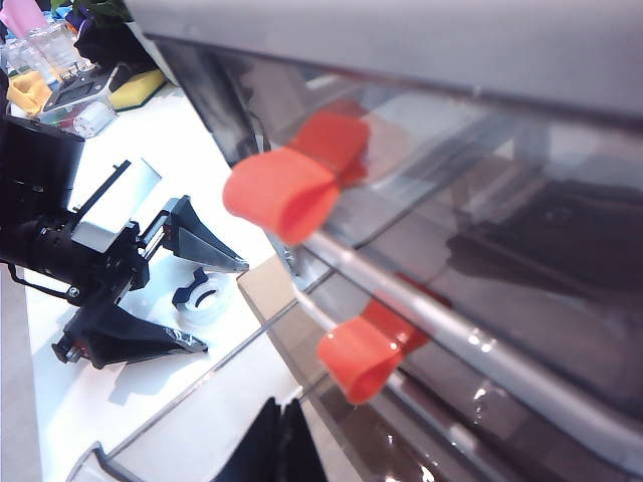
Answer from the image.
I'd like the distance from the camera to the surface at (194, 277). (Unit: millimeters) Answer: 425 millimeters.
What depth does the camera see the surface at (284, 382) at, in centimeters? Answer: 31.0 centimeters.
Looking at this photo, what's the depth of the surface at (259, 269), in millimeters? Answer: 262 millimeters.
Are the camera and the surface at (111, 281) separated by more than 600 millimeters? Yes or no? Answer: No.
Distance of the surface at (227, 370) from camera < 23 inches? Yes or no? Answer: Yes.
